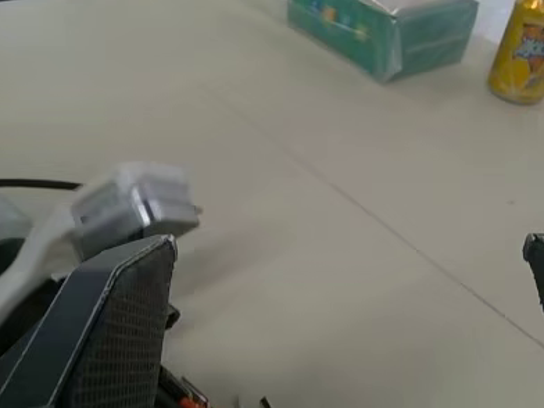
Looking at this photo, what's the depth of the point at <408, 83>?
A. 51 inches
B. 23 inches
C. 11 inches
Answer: B
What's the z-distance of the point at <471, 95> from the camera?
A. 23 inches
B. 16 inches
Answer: A
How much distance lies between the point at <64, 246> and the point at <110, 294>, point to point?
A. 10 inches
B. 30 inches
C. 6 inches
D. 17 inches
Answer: C
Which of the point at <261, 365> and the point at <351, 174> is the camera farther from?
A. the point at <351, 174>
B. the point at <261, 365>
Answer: A
